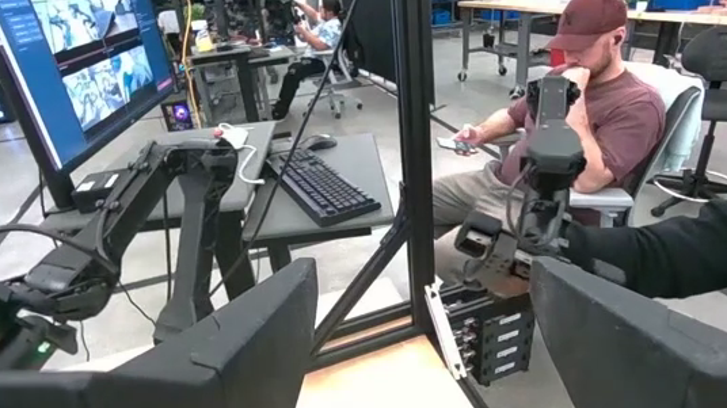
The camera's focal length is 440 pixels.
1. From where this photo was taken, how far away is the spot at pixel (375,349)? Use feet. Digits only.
2.5
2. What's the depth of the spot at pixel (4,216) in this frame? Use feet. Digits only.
10.6
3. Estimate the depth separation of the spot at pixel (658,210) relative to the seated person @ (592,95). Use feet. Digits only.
3.8
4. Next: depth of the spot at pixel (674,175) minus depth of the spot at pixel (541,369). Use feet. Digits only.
3.6
